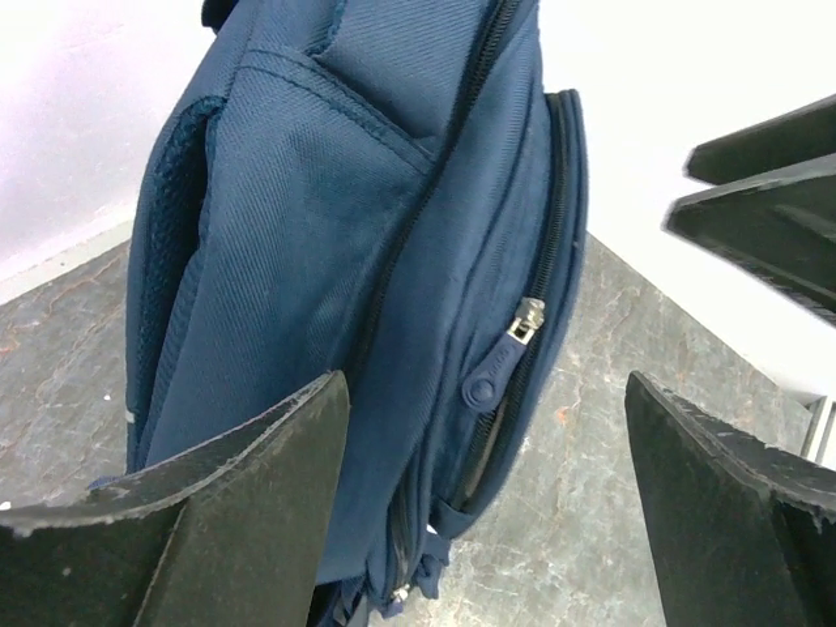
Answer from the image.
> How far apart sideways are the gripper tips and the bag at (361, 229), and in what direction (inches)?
1.5 in left
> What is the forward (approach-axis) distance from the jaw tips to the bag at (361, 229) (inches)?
2.0 in
